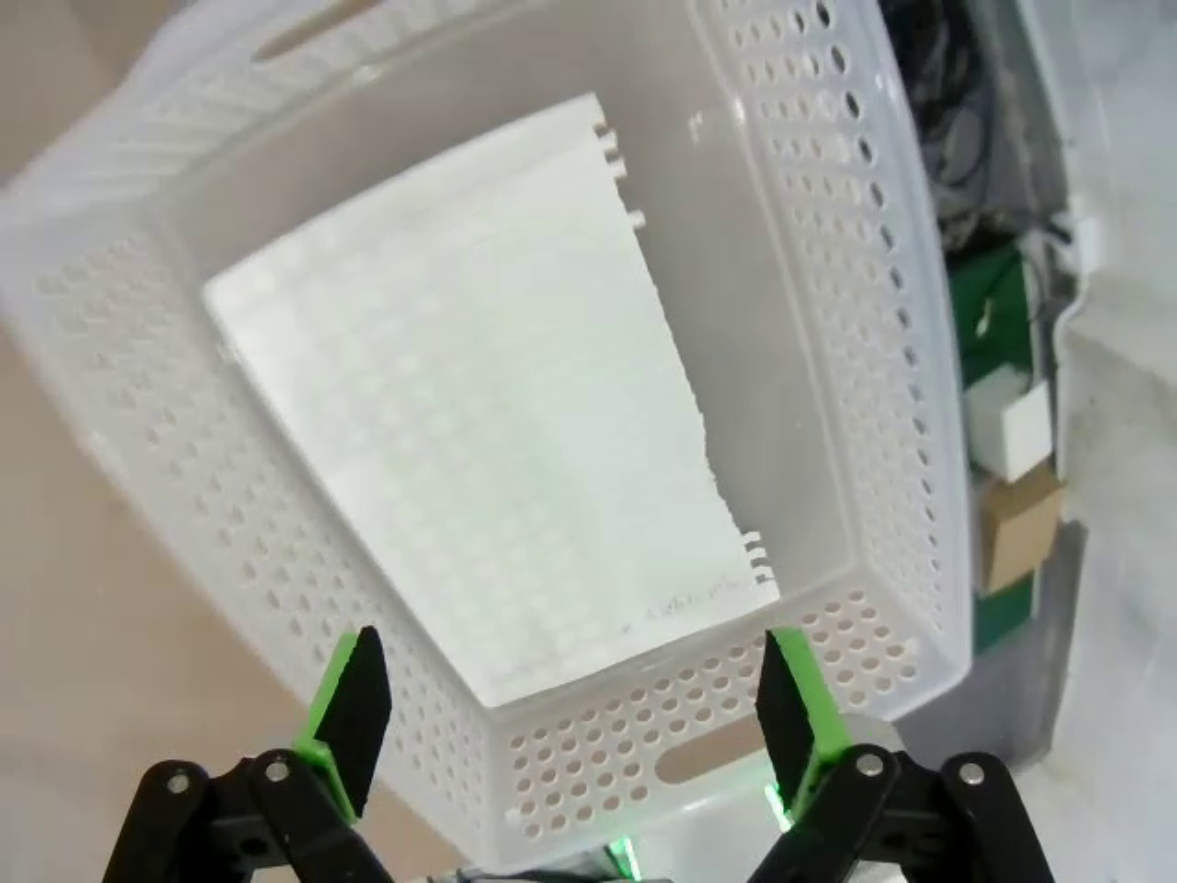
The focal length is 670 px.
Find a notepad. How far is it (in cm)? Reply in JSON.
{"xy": [455, 344], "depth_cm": 21.2}
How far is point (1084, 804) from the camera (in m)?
1.778
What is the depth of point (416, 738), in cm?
22.8
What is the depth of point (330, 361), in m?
0.207
